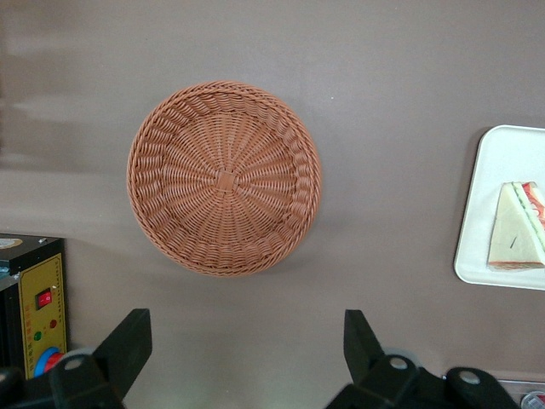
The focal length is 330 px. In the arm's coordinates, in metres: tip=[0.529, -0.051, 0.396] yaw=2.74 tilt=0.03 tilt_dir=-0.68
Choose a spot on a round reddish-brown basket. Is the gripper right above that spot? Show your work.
Round reddish-brown basket: at (224, 176)
Spot straight below the gripper: (273, 204)
Gap right in the picture: about -0.079 m
Gap up in the picture: about 0.046 m
Picture right, in the arm's axes = (cos(yaw), sin(yaw)) = (cos(2.74), sin(2.74)) = (-0.920, 0.391)
Picture up, in the arm's axes = (-sin(yaw), cos(yaw)) = (-0.391, -0.920)
Move = gap right * picture right + gap up * picture up = -0.079 * (-0.920, 0.391) + 0.046 * (-0.391, -0.920) = (0.055, -0.073) m
Goal = tip + move = (0.529, -0.051) + (0.055, -0.073) = (0.584, -0.124) m
Distance to move = sqrt(0.055^2 + (-0.073)^2) = 0.091 m
Lined up (within 0.02 m)? 0.091 >= 0.02, so no
